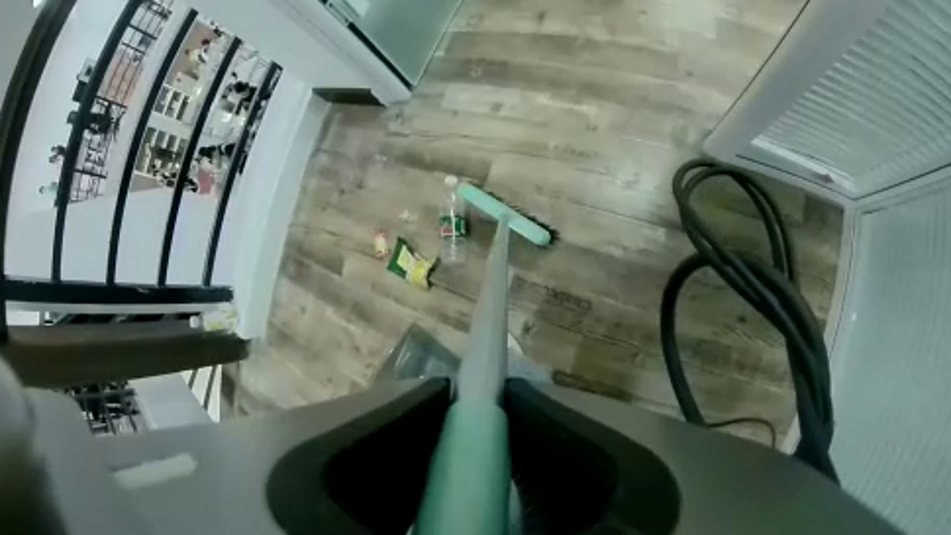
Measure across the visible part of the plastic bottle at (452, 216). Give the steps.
Physical size ≈ 25.8 cm
Edge pixels: (452, 177), (452, 263)
Size in pixels = 263 − 177 = 86 px
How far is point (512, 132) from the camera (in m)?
0.837
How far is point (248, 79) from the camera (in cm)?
86.1
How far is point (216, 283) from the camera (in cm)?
99.6
